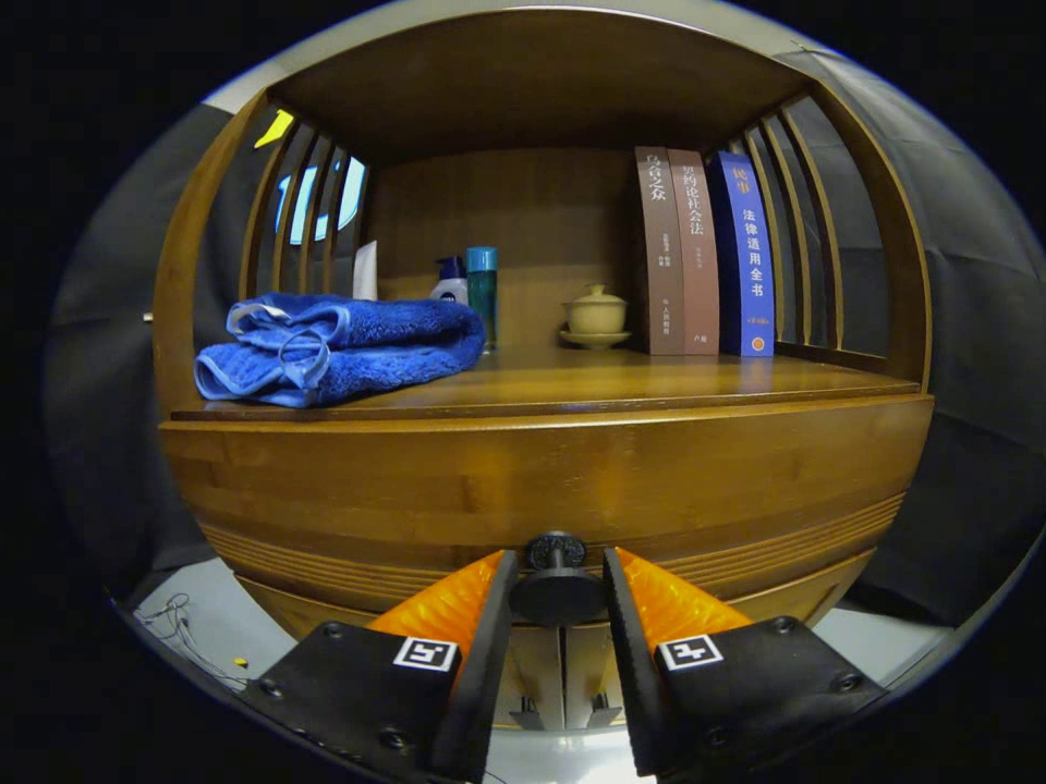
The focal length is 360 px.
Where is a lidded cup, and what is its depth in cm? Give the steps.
Location: (596, 314)
Endpoints: (566, 319), (626, 314)
Apparent size = sqrt((626 - 566)^2 + (319 - 314)^2) = 60 px
Real size: about 6.9 cm
Distance from the camera = focal length * real size / apparent size = 360 * 6.9 / 60 = 41.4 cm
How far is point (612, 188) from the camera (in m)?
0.432
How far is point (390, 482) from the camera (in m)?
0.134
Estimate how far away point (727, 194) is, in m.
0.277
